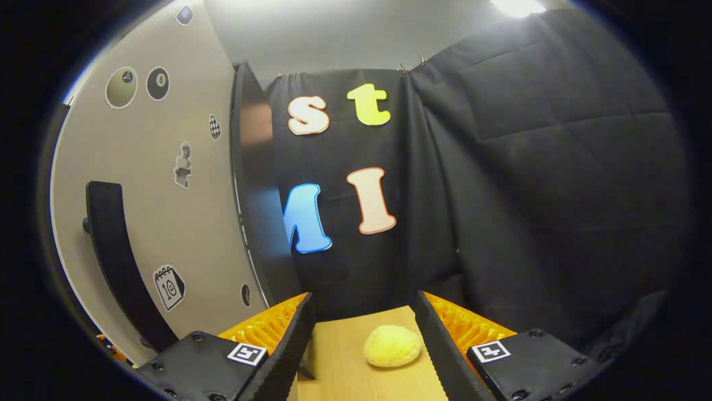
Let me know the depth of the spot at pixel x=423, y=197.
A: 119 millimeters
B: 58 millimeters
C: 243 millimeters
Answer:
C
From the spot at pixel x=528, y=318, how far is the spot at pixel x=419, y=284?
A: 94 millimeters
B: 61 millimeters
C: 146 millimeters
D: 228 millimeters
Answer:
C
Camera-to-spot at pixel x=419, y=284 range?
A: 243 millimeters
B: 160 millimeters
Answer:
A
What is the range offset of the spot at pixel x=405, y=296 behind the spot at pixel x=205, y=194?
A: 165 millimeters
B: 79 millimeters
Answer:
A
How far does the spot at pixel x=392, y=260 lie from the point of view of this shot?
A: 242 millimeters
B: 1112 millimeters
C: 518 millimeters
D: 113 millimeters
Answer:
A
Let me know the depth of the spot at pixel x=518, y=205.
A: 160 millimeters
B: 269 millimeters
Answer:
A
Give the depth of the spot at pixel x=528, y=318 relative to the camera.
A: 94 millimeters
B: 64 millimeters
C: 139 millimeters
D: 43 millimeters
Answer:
C
